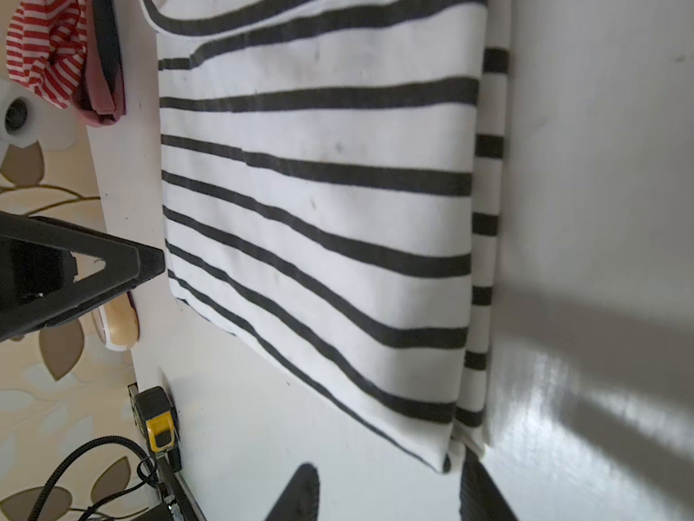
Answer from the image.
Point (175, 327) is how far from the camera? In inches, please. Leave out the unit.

15.8

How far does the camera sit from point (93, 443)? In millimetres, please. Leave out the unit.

593

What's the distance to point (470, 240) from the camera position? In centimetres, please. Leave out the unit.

9.5

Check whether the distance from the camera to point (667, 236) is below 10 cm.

yes

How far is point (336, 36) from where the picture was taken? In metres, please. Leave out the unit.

0.104

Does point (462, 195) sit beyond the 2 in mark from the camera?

yes

